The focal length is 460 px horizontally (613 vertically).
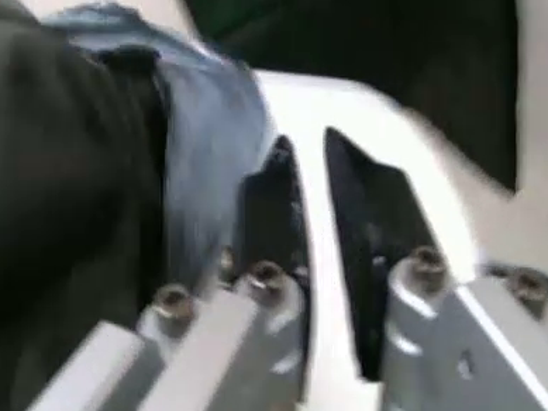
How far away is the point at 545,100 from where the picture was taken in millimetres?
351

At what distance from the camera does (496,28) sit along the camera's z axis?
0.271 m

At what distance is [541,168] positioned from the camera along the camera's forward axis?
1.268 feet

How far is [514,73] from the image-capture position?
0.283 metres

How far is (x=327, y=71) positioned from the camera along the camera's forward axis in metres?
0.422

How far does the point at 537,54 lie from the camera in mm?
335
